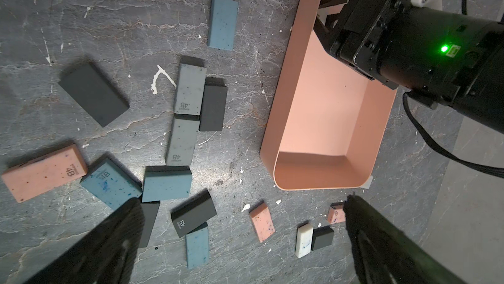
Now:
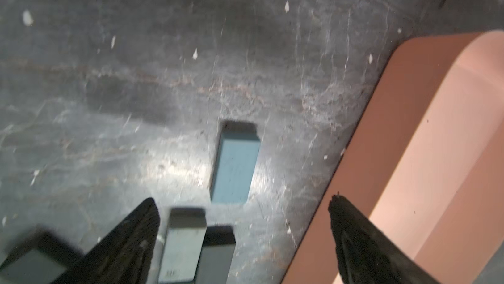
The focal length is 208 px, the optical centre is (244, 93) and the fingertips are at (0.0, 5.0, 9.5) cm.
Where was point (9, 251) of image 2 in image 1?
[63, 75]
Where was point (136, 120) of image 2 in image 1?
out of view
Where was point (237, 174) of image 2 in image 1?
[225, 25]
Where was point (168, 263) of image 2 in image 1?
[182, 95]
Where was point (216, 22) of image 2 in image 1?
out of view
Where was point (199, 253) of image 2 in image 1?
[202, 90]
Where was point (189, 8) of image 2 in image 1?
out of view
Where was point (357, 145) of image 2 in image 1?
[298, 23]
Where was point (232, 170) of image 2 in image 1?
[221, 20]
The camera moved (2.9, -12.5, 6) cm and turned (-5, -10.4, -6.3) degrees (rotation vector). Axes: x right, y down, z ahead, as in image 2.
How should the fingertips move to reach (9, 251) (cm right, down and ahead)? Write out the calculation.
Same point in image 1: (63, 75)
Lens distortion: small
With the camera's turn undone = (63, 75) rotated by (5, 10.4, 6.3) degrees = (122, 44)
Shift in y = 44 − 251 = -207 px
Pixels from centre = 44 − 93 = -49 px
Depth = (focal length × move down − pixels from centre × move ahead) ÷ shift = (208 × (-12.5) − (-49) × 6) ÷ (-207) = (-2600 − (-294)) ÷ (-207) = -2306 ÷ (-207) = 11.1 cm
Right of the camera ≈ -12.6 cm
Down from the camera ≈ 7.9 cm
From the fingertips = (right, down, depth) − fingertips = (-12.6, 7.9, 11.1) − (0.0, 5.0, 9.5) = (-12.6, 2.9, 1.6) cm
Between the fingers? no
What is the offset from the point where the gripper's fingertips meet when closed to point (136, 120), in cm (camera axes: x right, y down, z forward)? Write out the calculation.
Same point in image 1: out of view, so can't triangulate
Estimated depth ≈ 11.4 cm
Right of the camera = (x − centre x) × depth ÷ focal length = (136 − 244) × 11.4 ÷ 208 = -5.9 cm
Down from the camera = (y − centre y) × depth ÷ focal length = (120 − 93) × 11.4 ÷ 208 = 1.5 cm
From the fingertips = (right, down, depth) − fingertips = (-5.9, 1.5, 11.4) − (0.0, 5.0, 9.5) = (-5.9, -3.5, 1.9) cm
Between the fingers? no
